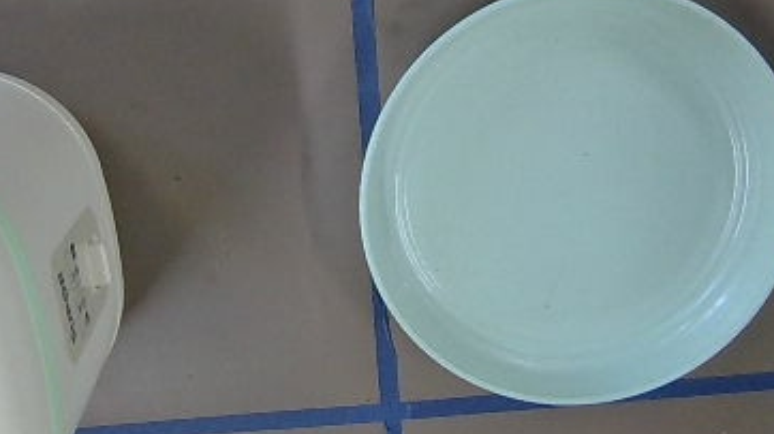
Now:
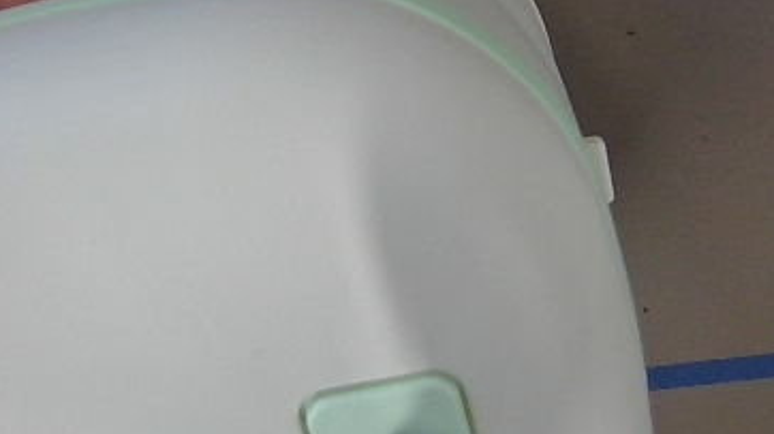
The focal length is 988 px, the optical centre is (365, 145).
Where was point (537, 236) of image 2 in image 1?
out of view
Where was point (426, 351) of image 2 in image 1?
out of view
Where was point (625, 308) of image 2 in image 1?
[22, 325]
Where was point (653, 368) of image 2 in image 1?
[194, 418]
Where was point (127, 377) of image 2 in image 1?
out of view
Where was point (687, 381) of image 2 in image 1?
[216, 430]
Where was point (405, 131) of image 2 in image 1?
out of view
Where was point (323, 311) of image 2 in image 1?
out of view
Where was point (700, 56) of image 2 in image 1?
[222, 198]
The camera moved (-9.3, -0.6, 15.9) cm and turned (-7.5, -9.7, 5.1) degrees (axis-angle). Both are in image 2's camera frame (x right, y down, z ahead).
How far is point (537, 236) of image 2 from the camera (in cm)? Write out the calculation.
Same point in image 1: out of view, so can't triangulate
Depth by eye ≈ 15.0 cm
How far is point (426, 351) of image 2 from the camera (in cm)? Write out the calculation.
Same point in image 1: out of view, so can't triangulate
Depth by eye ≈ 14.7 cm
